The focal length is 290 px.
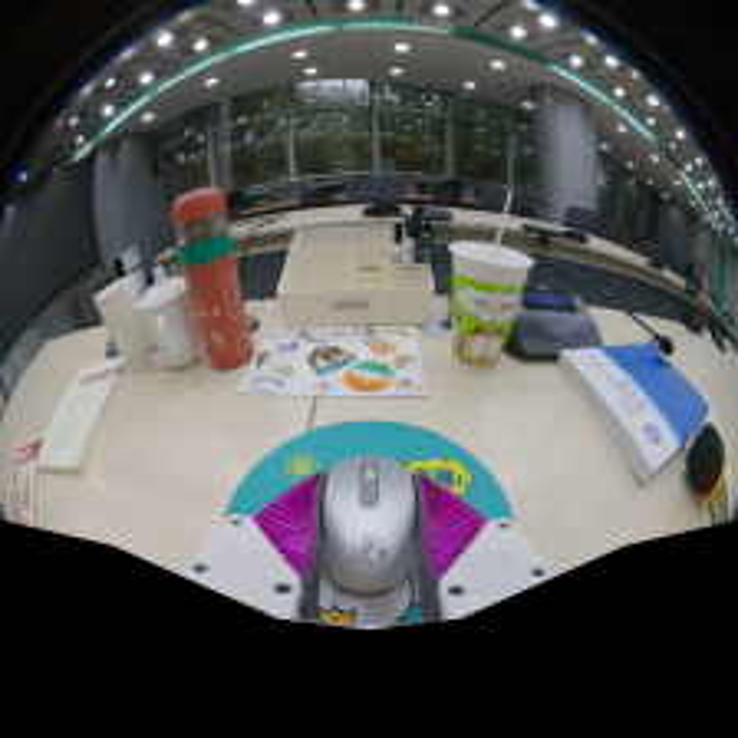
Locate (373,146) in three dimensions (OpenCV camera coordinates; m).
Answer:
(0.075, -3.725, 3.780)

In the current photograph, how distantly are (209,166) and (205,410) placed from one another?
5.295 m

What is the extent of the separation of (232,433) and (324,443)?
97mm

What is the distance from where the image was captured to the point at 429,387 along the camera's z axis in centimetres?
30.6

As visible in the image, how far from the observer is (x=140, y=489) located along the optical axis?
0.190 meters

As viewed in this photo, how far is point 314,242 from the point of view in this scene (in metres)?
0.448

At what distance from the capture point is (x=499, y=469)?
0.712 ft

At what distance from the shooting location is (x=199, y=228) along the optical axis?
235 mm

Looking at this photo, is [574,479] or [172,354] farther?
[172,354]

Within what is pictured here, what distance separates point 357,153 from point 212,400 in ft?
16.683

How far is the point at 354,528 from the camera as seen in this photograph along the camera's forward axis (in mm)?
111

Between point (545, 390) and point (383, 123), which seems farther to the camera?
point (383, 123)

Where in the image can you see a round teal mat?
(331, 459)

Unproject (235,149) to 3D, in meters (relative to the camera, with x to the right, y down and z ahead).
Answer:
(-2.313, -3.769, 3.439)

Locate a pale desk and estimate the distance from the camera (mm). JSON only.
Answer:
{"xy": [199, 446], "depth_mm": 241}

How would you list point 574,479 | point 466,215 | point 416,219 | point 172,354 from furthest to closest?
point 466,215 → point 416,219 → point 172,354 → point 574,479

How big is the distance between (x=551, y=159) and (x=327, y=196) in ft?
9.892

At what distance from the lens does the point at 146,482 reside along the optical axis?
0.648 feet

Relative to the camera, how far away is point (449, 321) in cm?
42.4
